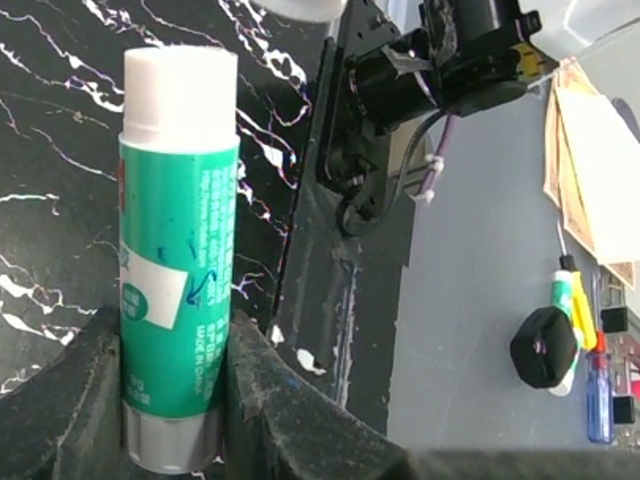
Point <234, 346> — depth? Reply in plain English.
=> Close to 5 in.
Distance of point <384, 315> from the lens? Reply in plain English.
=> Around 20 in.
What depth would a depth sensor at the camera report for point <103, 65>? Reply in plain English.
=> Looks like 14 in.
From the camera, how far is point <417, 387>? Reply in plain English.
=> Depth: 21 in.
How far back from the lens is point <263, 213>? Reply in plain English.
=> Somewhere near 17 in.
